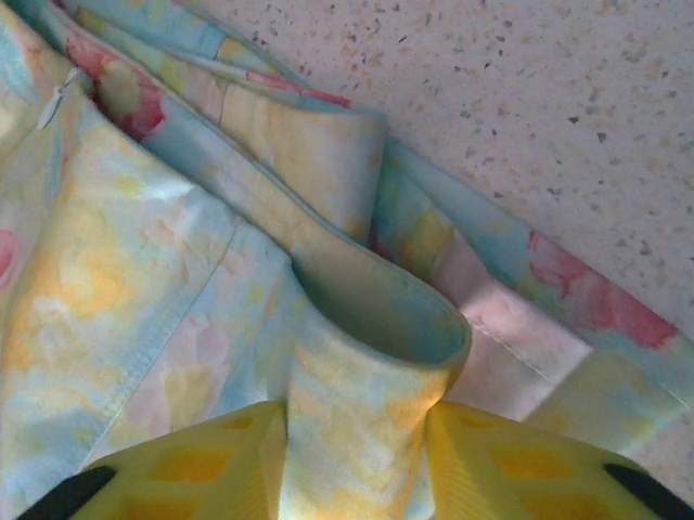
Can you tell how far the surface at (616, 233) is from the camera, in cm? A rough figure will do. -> Roughly 11 cm
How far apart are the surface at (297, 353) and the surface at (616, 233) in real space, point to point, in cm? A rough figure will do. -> Roughly 9 cm
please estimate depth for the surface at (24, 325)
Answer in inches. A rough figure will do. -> Roughly 5 in
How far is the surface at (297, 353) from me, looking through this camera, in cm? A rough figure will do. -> Roughly 10 cm
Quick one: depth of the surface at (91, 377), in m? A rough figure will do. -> Roughly 0.14 m
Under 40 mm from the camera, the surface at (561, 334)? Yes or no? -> No
